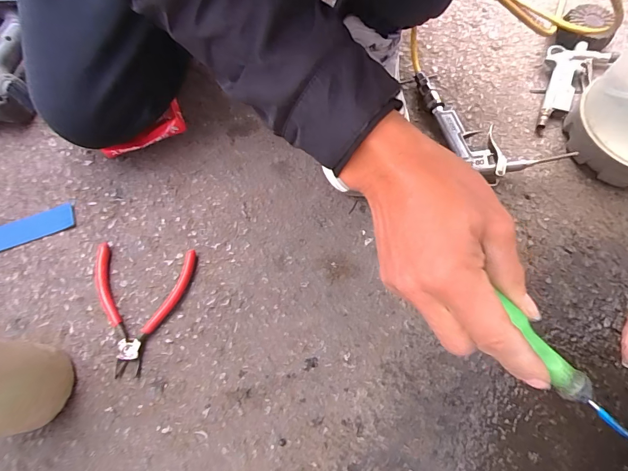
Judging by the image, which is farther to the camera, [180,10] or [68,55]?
[68,55]

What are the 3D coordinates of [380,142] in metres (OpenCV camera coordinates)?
(0.042, -0.058, 0.225)

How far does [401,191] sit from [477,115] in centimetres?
36.3

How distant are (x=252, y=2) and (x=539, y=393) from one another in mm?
435

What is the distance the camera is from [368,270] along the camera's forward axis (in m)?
0.422

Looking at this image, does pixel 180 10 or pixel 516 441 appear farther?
pixel 516 441

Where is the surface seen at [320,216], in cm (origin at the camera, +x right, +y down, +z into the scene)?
(0.8, -2.4, 45.2)

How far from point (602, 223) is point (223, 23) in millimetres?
483

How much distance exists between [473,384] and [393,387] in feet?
0.274

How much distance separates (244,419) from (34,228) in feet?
1.129

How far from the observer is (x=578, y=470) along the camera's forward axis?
347mm

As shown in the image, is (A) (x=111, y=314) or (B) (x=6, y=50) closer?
(A) (x=111, y=314)

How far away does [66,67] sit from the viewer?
363 millimetres

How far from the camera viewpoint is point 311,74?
8.62 inches

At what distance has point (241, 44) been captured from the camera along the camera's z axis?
0.226 meters

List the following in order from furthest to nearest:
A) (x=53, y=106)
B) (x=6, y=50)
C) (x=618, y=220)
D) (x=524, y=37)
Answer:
1. (x=524, y=37)
2. (x=6, y=50)
3. (x=618, y=220)
4. (x=53, y=106)

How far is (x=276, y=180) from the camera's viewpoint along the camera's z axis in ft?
1.550

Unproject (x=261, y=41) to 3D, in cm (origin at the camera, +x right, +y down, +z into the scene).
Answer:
(-3.2, -11.9, 22.0)

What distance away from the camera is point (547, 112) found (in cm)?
48.8

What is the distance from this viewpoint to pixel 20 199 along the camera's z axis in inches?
17.87

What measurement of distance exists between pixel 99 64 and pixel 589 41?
0.641 m

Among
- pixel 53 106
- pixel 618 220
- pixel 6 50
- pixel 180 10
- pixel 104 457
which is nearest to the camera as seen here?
pixel 180 10

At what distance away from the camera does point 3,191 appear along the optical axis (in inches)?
18.16
